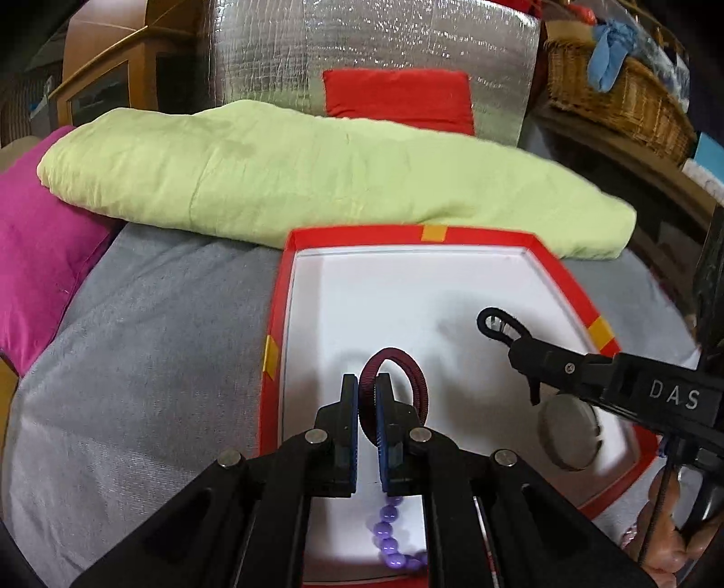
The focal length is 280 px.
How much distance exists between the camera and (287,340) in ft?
0.60

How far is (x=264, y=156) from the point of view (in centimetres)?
22.4

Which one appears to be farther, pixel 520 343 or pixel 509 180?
pixel 509 180

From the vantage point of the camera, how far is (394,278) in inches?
9.15

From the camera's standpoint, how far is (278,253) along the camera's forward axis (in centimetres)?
25.8

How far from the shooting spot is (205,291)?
0.22m

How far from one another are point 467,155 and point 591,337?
0.850 feet

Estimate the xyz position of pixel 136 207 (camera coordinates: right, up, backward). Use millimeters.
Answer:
(-223, 102, -194)

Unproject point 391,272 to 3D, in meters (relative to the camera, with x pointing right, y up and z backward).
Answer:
(0.026, 0.033, -0.239)

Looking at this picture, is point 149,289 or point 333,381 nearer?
point 333,381

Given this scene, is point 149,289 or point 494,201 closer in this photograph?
point 149,289

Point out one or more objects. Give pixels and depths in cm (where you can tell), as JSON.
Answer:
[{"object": "round grey metal band", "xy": [570, 434]}, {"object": "folded light green cloth", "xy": [316, 180], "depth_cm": 22.9}, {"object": "magenta cushion", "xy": [40, 253]}, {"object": "wicker basket", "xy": [624, 91]}, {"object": "purple bead bracelet", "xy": [388, 538]}, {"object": "red cushion", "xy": [398, 97], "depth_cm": 55.9}]

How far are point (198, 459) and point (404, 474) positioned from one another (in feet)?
0.42

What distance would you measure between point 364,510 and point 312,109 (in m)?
0.86

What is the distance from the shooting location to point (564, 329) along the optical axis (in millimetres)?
202

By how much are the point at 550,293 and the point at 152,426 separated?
35.4 centimetres

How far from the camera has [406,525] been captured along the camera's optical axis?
0.10 metres

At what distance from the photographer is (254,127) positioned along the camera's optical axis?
298 millimetres
